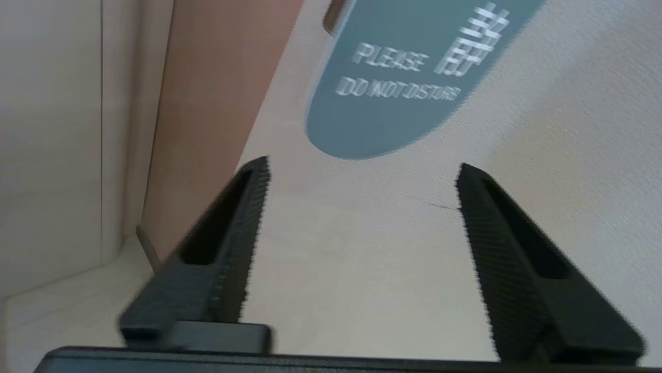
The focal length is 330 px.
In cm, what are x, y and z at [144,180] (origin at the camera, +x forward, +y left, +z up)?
(74.0, 42.1, 1.9)

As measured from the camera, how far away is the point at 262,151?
29.0 centimetres

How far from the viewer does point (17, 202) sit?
21.21 inches

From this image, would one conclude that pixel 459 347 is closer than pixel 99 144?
Yes

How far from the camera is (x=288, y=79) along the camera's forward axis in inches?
9.73

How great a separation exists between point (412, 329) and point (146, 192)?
2.463 feet

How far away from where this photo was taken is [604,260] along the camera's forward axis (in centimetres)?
14.0

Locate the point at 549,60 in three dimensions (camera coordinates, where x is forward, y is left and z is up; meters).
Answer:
(0.134, -0.089, 0.052)

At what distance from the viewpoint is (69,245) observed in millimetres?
694

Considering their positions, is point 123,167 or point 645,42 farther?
point 123,167

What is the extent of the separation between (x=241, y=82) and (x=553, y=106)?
348mm

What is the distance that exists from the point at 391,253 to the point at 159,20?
18.99 inches

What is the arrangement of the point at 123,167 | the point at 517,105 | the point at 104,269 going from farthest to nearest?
1. the point at 104,269
2. the point at 123,167
3. the point at 517,105

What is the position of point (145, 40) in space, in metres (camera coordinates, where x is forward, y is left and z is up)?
(0.485, 0.276, 0.217)

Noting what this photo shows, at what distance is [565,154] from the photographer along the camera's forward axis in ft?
0.457

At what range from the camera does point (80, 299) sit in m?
0.756

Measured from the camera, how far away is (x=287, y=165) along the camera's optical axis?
0.272 m

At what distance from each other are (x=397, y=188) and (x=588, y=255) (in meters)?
0.098

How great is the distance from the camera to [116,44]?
45.3 cm

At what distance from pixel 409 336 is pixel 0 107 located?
1.822ft

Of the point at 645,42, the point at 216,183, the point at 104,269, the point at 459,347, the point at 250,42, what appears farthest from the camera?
the point at 104,269

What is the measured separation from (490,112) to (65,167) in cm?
64.6
